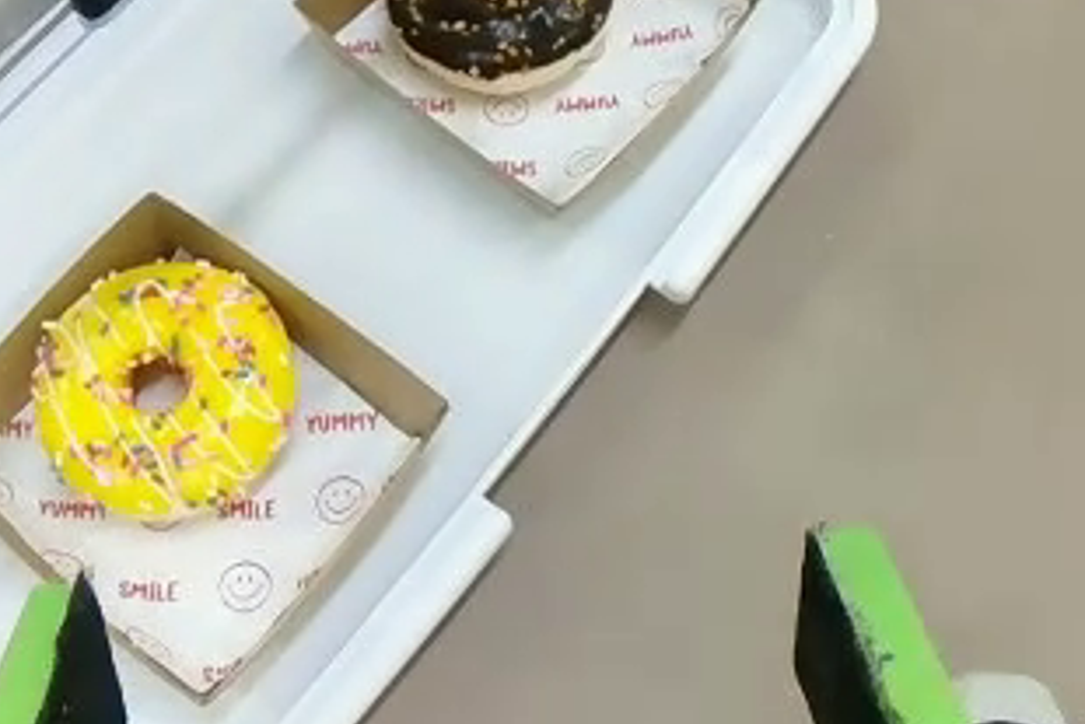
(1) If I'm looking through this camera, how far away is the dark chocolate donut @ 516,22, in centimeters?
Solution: The dark chocolate donut @ 516,22 sits about 48.7 centimeters away.
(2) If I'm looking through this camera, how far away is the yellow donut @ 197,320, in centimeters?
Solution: The yellow donut @ 197,320 sits about 43.3 centimeters away.
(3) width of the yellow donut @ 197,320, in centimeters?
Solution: That'd be about 9.1 centimeters.
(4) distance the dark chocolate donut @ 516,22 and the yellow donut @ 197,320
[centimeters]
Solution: Best guess: 16.7 centimeters.
